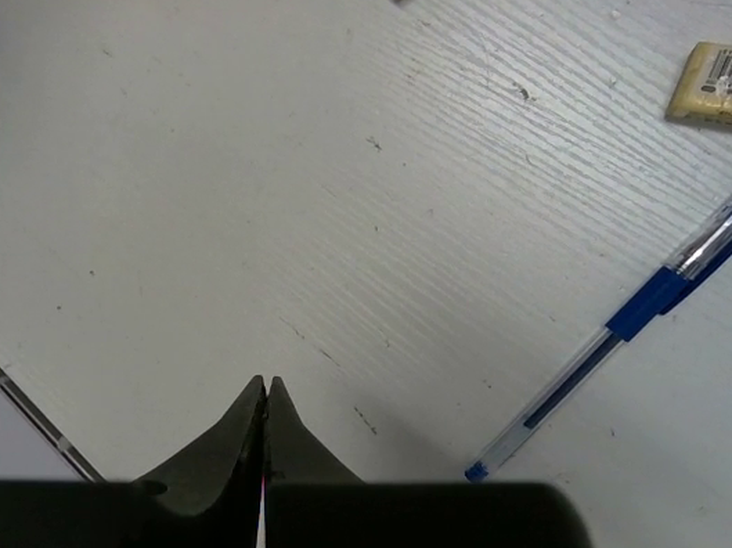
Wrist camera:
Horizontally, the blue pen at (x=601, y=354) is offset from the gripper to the right.
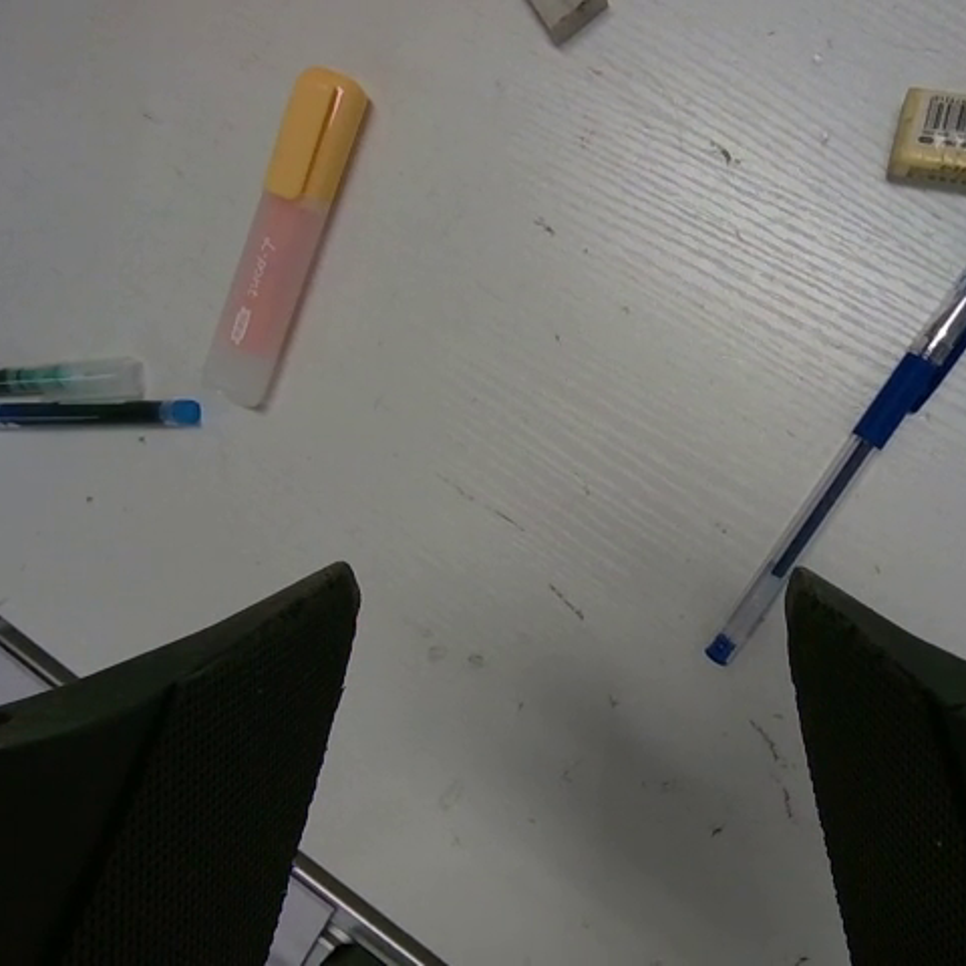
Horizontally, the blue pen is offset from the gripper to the right.
